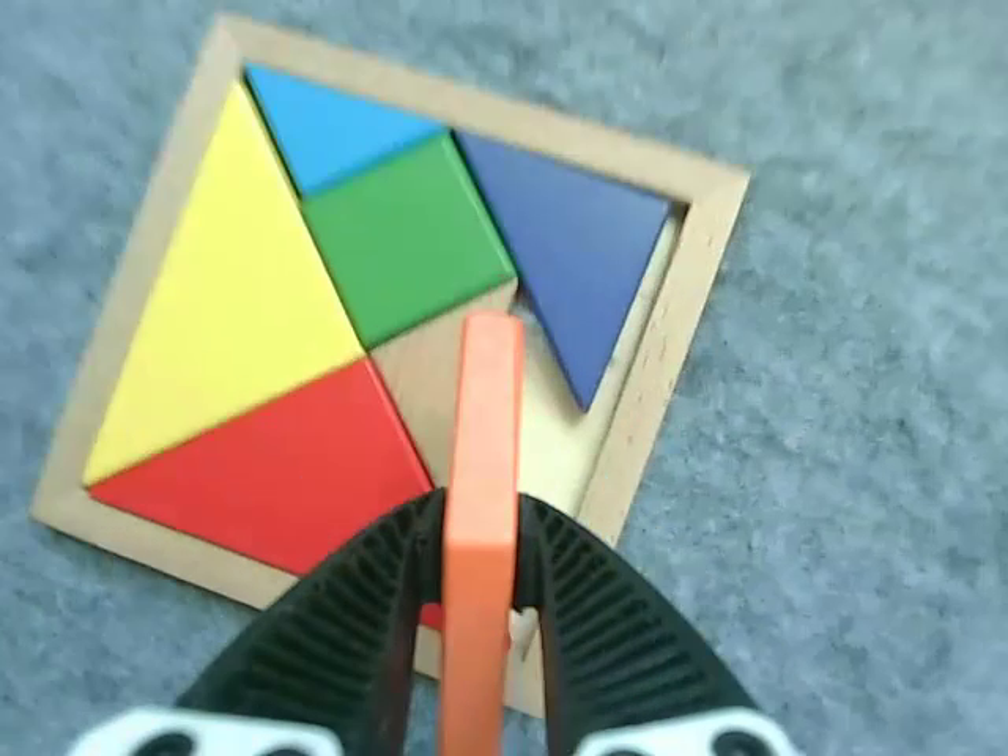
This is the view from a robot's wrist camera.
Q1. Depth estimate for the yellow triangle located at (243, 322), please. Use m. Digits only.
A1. 0.154

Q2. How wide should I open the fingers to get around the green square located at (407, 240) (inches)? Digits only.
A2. 1.4

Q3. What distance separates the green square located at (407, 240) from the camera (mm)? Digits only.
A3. 150

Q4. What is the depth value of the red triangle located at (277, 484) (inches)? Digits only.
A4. 5.9

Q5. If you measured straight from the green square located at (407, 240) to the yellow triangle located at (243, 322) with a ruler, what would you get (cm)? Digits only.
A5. 4.0

